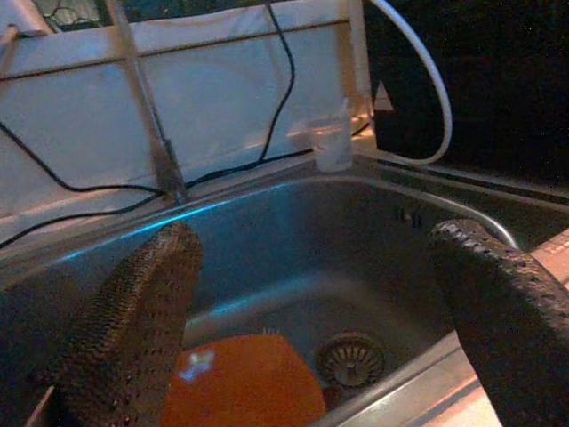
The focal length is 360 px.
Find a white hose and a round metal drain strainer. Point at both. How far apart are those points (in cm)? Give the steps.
White hose: at (412, 37), depth ≈ 30.8 cm
Round metal drain strainer: at (350, 362), depth ≈ 46.0 cm
Difference across the image ≈ 34.1 cm
Depth difference = 46.0 − 30.8 = 15.2 cm
Straight-line distance = √(difference across the image² + depth difference²) = √(34.1² + 15.2²) = 37.3 cm
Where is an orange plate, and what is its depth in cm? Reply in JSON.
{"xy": [258, 382], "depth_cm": 37.1}
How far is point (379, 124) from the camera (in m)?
0.535
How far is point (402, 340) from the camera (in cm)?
45.4
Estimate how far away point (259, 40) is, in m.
0.542
